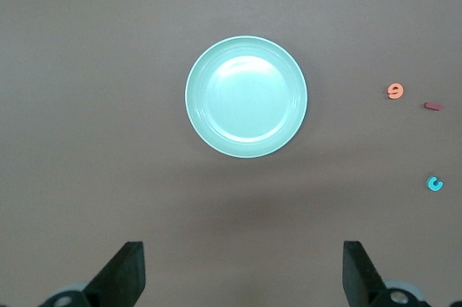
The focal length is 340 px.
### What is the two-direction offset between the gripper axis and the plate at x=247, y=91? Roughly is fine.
You'd move 0.02 metres left and 0.08 metres up.

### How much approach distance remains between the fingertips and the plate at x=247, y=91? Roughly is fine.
Around 0.41 metres to go.

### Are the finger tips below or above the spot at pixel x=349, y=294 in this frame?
The finger tips appear above the spot at pixel x=349, y=294 in the frame.

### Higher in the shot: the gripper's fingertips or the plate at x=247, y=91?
In the shot, the plate at x=247, y=91 appears higher than the gripper's fingertips.

